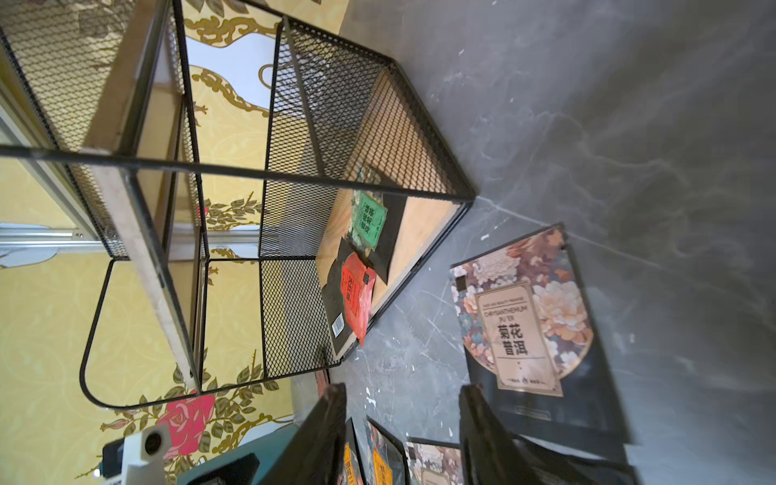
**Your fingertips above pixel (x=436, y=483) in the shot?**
Yes.

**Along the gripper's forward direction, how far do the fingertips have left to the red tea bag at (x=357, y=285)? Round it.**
It's 0.17 m.

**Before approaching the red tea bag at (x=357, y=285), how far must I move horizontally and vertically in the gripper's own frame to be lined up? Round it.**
The gripper should go 0.04 m left and 0.07 m down.

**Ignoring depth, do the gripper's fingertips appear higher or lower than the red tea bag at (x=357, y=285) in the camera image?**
The gripper's fingertips are lower in the camera image.

